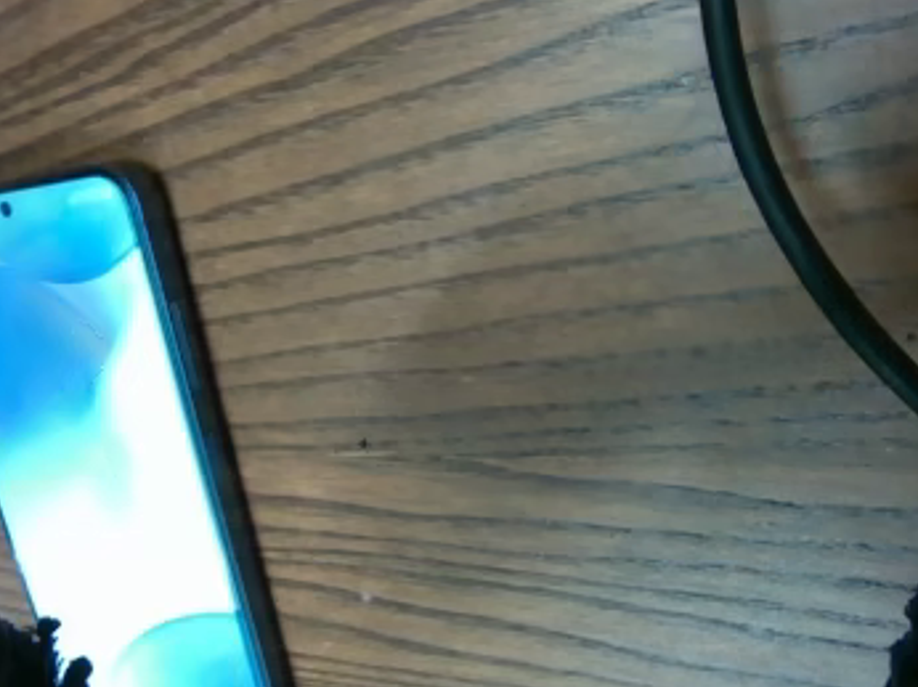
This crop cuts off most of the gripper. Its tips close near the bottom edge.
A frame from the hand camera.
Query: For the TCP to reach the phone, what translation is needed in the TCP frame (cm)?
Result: Estimate: 9.2 cm to the left, 1.4 cm up and 10.3 cm forward.
